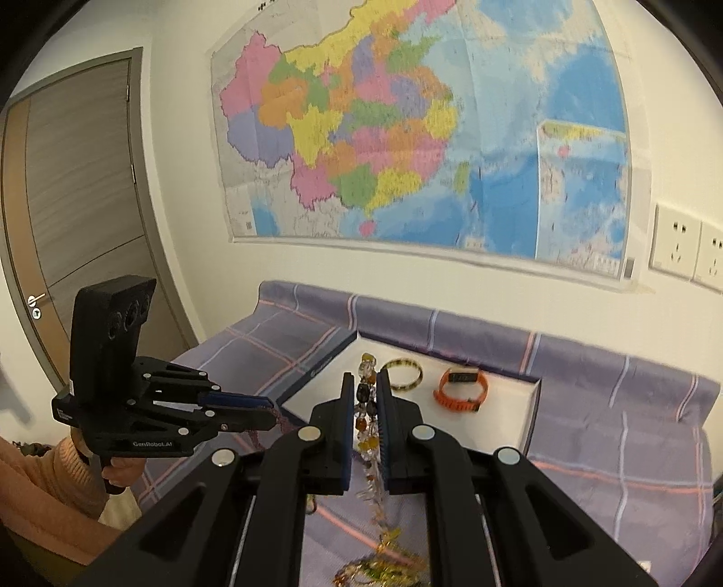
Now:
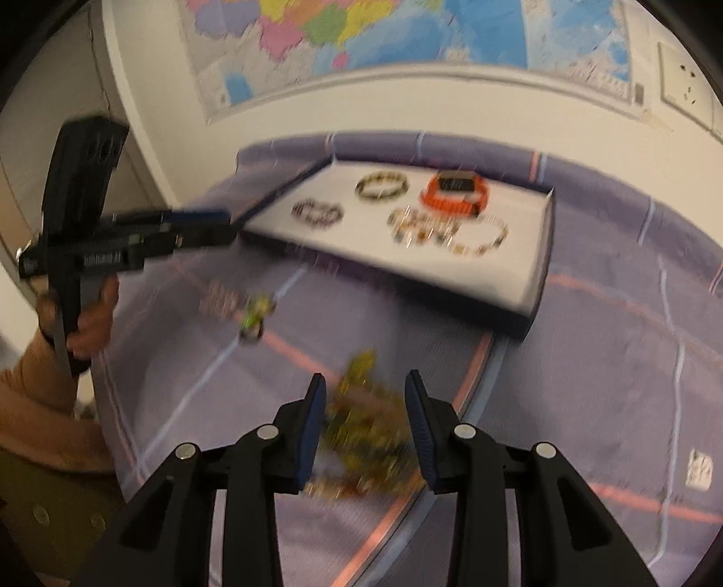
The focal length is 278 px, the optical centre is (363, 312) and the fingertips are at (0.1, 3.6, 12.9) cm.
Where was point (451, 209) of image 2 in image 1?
[458, 406]
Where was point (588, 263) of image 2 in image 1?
[558, 444]
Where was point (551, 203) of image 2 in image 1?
[537, 390]
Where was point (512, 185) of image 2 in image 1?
[507, 377]
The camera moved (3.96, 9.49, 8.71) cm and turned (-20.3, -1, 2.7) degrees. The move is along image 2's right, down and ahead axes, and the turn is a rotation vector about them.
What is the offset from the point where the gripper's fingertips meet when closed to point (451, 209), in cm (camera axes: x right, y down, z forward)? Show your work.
Match in image 1: (458, 406)
Lens distortion: too large to triangulate
Estimated depth ≈ 24.3 cm
Right of the camera ≈ 8.4 cm
Down from the camera ≈ -9.9 cm
Offset = (right, down, depth) − fingertips = (8.4, -9.9, 24.3) − (0.1, 3.6, 12.9) = (8.3, -13.5, 11.4) cm
Between the fingers? no
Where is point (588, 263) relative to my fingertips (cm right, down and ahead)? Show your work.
Match in image 1: (558, 444)
Lens distortion: too large to triangulate
Estimated depth ≈ 18.2 cm
Right of the camera ≈ 19.8 cm
Down from the camera ≈ -4.3 cm
Offset = (right, down, depth) − fingertips = (19.8, -4.3, 18.2) − (0.1, 3.6, 12.9) = (19.7, -7.9, 5.3) cm
Between the fingers? no
